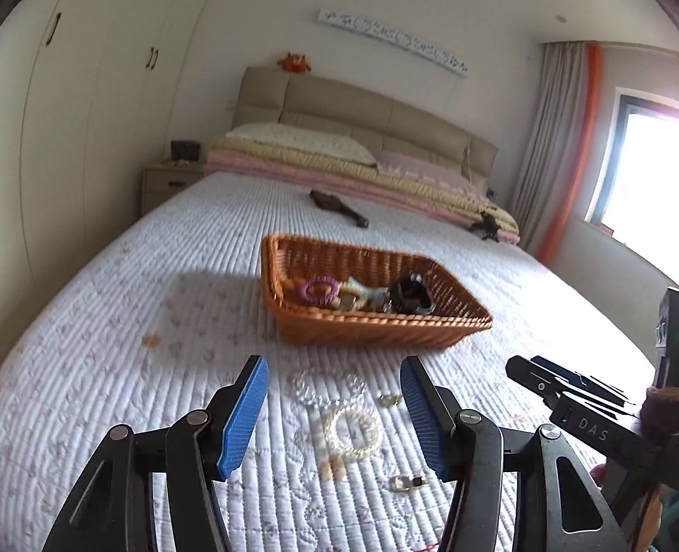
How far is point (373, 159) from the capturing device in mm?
1276

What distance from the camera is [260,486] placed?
0.152 metres

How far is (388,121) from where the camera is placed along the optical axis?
5.415 ft

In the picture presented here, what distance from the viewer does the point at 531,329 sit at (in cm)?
49.9

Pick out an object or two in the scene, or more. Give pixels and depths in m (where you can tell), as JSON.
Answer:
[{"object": "small silver clip", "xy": [405, 483], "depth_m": 0.178}, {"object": "clear bead bracelet", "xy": [329, 384]}, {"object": "pillows", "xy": [297, 144], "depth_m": 1.174}, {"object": "pale curly hair ring", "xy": [354, 435]}, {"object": "bed", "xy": [112, 340], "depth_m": 0.213}, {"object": "dark brush", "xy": [338, 207], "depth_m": 0.887}]

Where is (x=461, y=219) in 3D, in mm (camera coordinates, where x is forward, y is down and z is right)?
(1392, -302, 641)

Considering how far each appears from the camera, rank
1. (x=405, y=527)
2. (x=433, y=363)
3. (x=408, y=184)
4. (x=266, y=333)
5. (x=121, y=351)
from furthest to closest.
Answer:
(x=408, y=184) → (x=433, y=363) → (x=266, y=333) → (x=121, y=351) → (x=405, y=527)

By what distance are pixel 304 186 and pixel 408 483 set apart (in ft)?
3.724

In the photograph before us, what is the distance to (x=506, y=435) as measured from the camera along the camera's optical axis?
2.57 inches

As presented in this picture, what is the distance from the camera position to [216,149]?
1.069 metres

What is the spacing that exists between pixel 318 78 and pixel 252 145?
0.833m

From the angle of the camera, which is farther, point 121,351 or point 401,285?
point 401,285

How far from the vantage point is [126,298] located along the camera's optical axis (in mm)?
271

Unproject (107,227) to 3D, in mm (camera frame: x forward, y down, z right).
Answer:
(1127, -270, -1226)

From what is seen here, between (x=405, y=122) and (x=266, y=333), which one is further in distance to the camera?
(x=405, y=122)

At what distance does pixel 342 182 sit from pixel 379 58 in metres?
1.183

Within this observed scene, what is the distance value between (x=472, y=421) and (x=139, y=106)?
6.000 ft

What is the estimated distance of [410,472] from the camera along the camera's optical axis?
0.188 m
